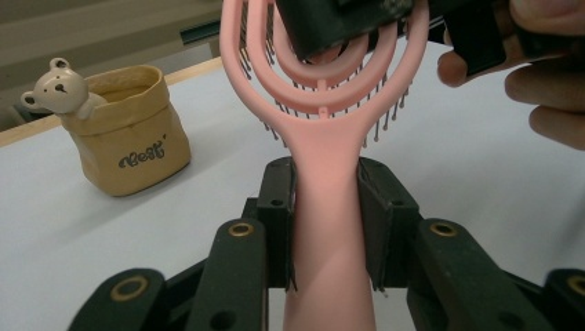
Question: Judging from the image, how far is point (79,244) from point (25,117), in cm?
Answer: Approximately 184 cm.

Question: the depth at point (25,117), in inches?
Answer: Maybe 61 in.

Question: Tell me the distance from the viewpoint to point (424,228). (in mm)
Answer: I'd say 67 mm.

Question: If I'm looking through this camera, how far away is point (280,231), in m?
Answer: Depth: 0.07 m.

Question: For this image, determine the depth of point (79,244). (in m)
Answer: It's 0.21 m away.

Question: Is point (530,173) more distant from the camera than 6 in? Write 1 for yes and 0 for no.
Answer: 1

